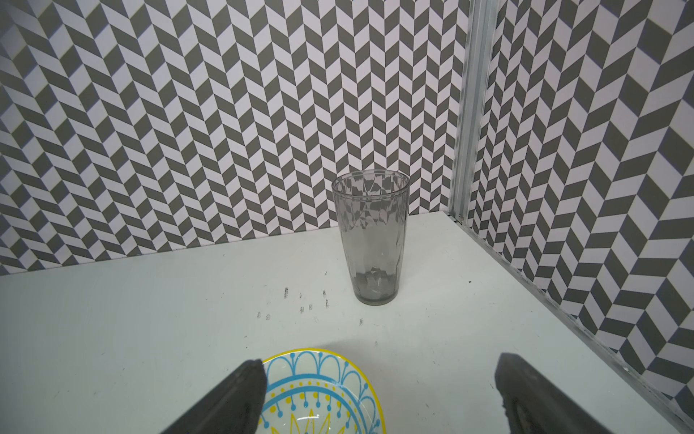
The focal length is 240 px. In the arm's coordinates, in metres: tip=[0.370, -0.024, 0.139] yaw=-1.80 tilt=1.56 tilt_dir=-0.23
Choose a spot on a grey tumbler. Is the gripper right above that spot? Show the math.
Grey tumbler: pixel (370, 240)
Going straight down, the gripper lands: below the image
Gap right in the image ≈ -0.003 m
Gap up in the image ≈ 0.155 m
Image right, in the arm's axes = (cos(yaw), sin(yaw)) = (cos(-1.80), sin(-1.80)) = (-0.227, -0.974)
Image up, in the arm's axes = (-sin(yaw), cos(yaw)) = (0.974, -0.227)
Move = gap right × image right + gap up × image up = -0.003 × (-0.227, -0.974) + 0.155 × (0.974, -0.227) = (0.152, -0.032) m
Target = tip + move = (0.370, -0.024) + (0.152, -0.032) = (0.522, -0.056) m
Length of the move = √(0.152² + (-0.032)²) = 0.155 m
Lined up (within 0.02 m)? 0.155 ≥ 0.02, so no
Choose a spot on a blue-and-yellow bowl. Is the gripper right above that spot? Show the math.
Blue-and-yellow bowl: pixel (318, 390)
Going straight down, the gripper lands: below the image
Gap right in the image ≈ -0.047 m
Gap up in the image ≈ 0.053 m
Image right, in the arm's axes = (cos(yaw), sin(yaw)) = (cos(-1.80), sin(-1.80)) = (-0.227, -0.974)
Image up, in the arm's axes = (-sin(yaw), cos(yaw)) = (0.974, -0.227)
Move = gap right × image right + gap up × image up = -0.047 × (-0.227, -0.974) + 0.053 × (0.974, -0.227) = (0.062, 0.034) m
Target = tip + move = (0.370, -0.024) + (0.062, 0.034) = (0.432, 0.010) m
Length of the move = √(0.062² + 0.034²) = 0.071 m
Lined up (within 0.02 m)? 0.071 ≥ 0.02, so no
